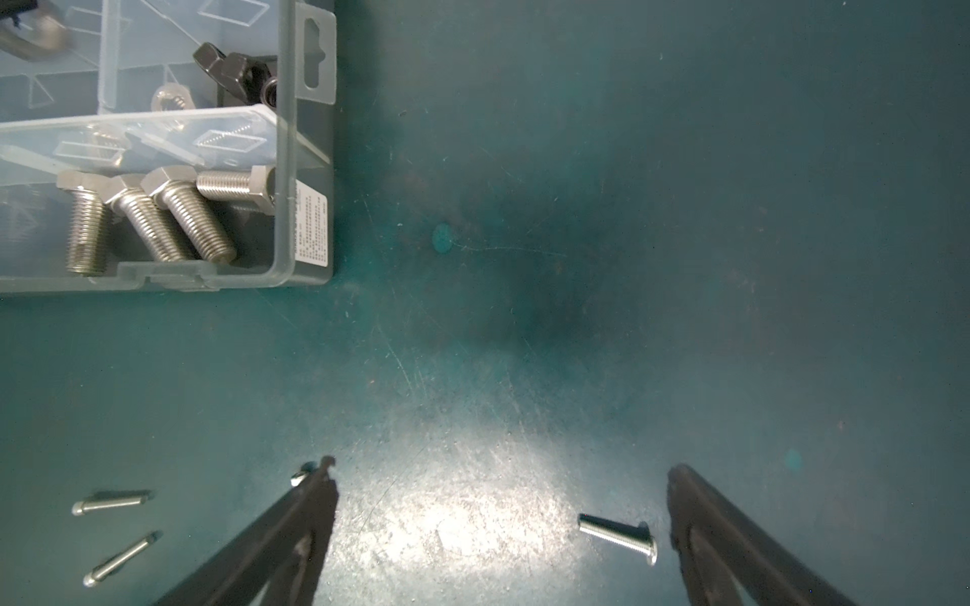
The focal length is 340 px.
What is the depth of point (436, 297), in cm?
19.0
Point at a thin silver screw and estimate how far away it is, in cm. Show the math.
Location: (619, 536)
Endpoints: (584, 513), (657, 548)
Apparent size = sqrt((657 - 584)**2 + (548 - 513)**2) = 81 px
Physical size ~ 3.9 cm
Distance = focal length * physical size / apparent size = 340 * 3.9 / 81 = 16.4 cm
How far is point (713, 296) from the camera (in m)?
0.18
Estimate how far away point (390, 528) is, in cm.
18.3
